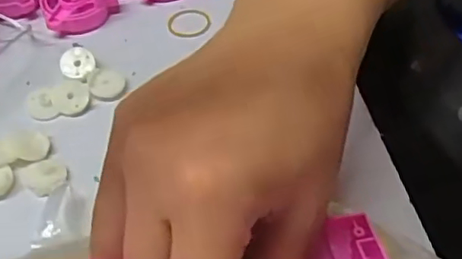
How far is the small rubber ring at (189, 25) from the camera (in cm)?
41.1
